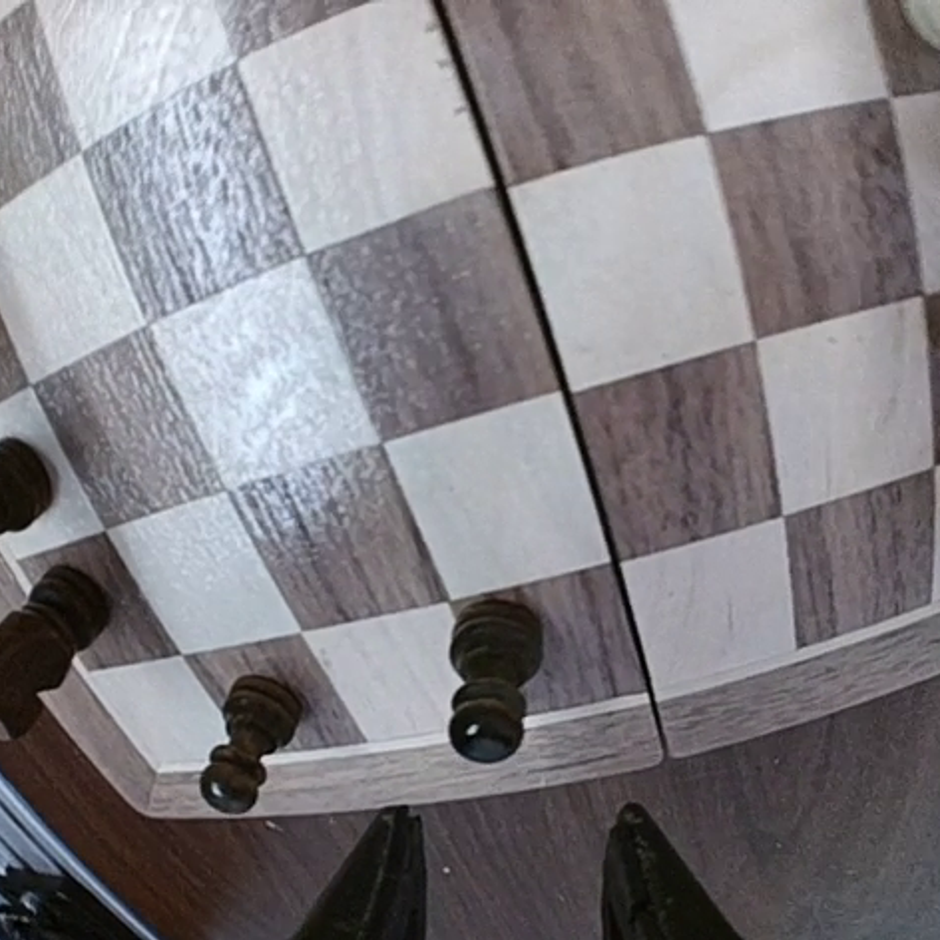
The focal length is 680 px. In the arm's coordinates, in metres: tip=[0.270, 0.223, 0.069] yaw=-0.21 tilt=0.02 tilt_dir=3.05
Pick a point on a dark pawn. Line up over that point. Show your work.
Dark pawn: at (498, 648)
Where the gripper would land: (515, 690)
Gap right in the image ≈ -0.003 m
Gap up in the image ≈ 0.017 m
Image right, in the arm's axes = (cos(yaw), sin(yaw)) = (cos(-0.21), sin(-0.21)) = (0.978, -0.208)
Image up, in the arm's axes = (-sin(yaw), cos(yaw)) = (0.208, 0.978)
Move = gap right · image right + gap up · image up = -0.003 · (0.978, -0.208) + 0.017 · (0.208, 0.978) = (0.001, 0.017) m
Target = tip + move = (0.270, 0.223) + (0.001, 0.017) = (0.271, 0.240) m
Distance to move = √(0.001² + 0.017²) = 0.017 m
Lined up before the move (within 0.02 m)? 0.017 < 0.02, so yes
